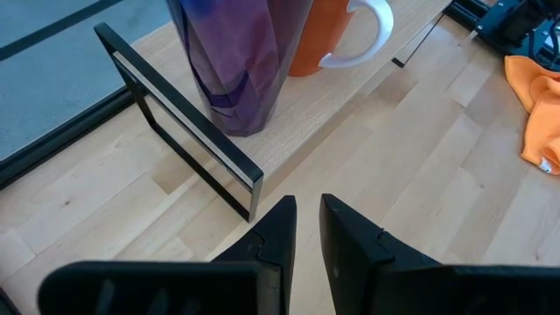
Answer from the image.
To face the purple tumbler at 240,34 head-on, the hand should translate 3.2 cm left and 6.7 cm up.
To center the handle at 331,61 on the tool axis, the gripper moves 3.6 cm right and 5.2 cm up.
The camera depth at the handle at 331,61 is 27.3 cm.
